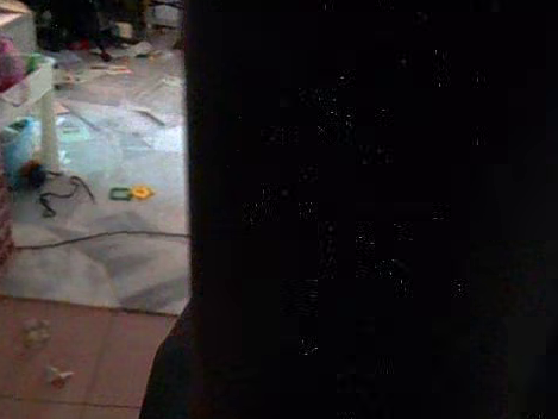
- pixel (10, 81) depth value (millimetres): 1157
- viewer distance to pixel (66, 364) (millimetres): 957
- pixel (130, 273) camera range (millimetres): 1225
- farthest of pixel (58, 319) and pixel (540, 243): pixel (58, 319)
